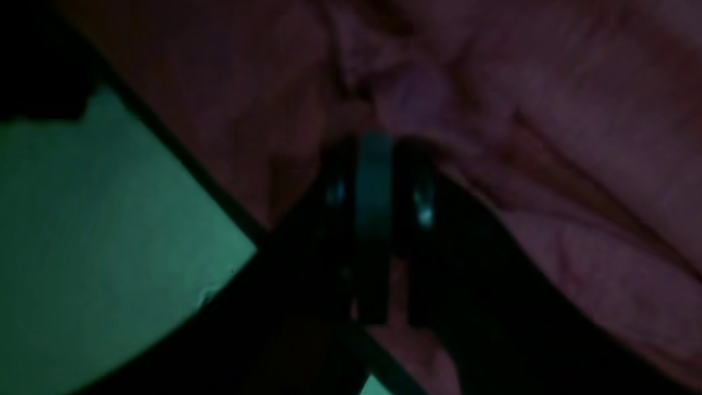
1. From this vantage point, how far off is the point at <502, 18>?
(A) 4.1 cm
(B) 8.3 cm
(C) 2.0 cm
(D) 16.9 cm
D
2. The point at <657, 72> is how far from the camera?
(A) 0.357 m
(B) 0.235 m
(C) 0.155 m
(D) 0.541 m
C
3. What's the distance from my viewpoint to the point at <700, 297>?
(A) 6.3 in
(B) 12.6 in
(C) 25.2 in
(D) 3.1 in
A
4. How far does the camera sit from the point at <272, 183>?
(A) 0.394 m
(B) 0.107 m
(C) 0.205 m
C
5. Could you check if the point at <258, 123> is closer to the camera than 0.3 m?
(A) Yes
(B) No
A
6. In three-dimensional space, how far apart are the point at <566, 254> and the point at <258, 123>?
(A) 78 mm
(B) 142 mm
B
